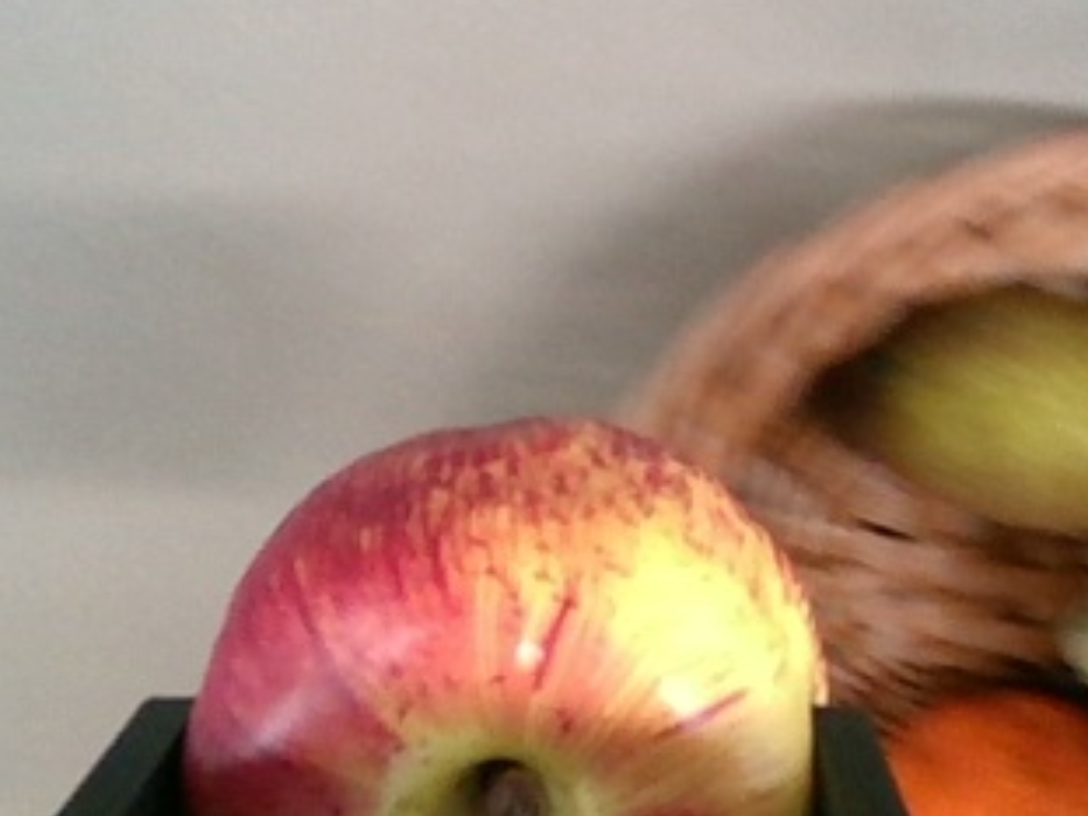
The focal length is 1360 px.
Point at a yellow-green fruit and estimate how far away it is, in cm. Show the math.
Pixel: (1040, 408)
Edges: (1013, 523), (1086, 304)
Apparent span = √((1086 − 1013)² + (523 − 304)²) = 231 px
Real span ≈ 4.5 cm
Depth = focal length × real span ÷ apparent span = 1360 × 4.5 ÷ 231 = 26.5 cm
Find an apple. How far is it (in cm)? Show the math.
Pixel: (495, 758)
Edges: (187, 766), (809, 766)
Apparent span = 809 − 187 = 622 px
Real span ≈ 6.4 cm
Depth = focal length × real span ÷ apparent span = 1360 × 6.4 ÷ 622 = 14.0 cm
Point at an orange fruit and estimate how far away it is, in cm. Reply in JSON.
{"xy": [1023, 775], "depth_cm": 28.8}
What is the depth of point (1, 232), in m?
0.320
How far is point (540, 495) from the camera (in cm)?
13.5
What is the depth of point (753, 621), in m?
0.135
